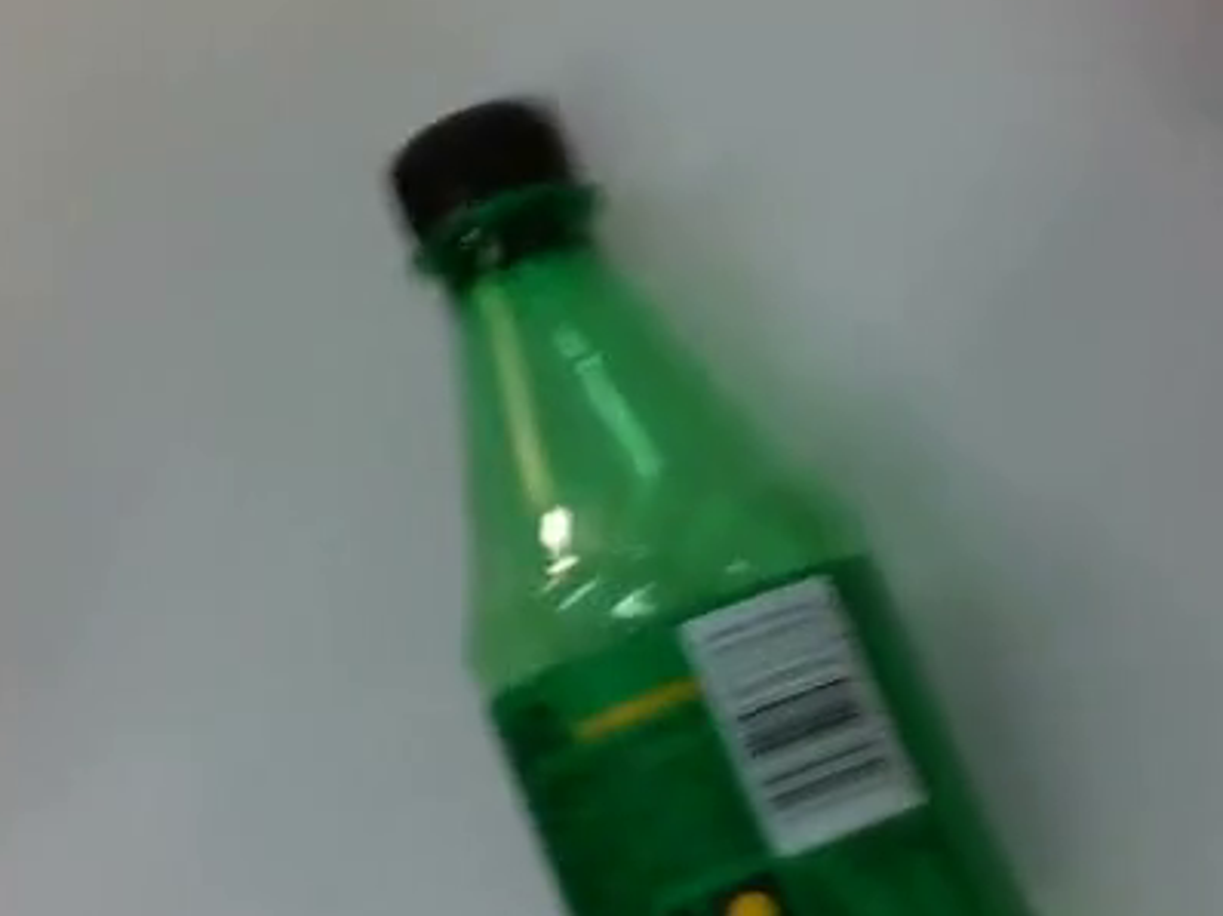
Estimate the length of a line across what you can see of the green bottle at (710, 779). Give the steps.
Physical size ~ 5.8 cm
Endpoints: (544, 848), (925, 691)
Size in the image = sqrt((925 - 544)**2 + (848 - 691)**2) = 412 px
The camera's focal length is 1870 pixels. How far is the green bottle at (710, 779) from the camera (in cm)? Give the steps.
Distance = focal length * physical size / size in the image = 1870 * 5.8 / 412 = 26.3 cm
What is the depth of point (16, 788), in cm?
33.0
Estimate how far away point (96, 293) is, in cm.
33.3
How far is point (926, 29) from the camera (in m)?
0.304
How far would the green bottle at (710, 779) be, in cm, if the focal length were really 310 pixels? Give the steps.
Distance = focal length * physical size / size in the image = 310 * 5.8 / 412 = 4.4 cm
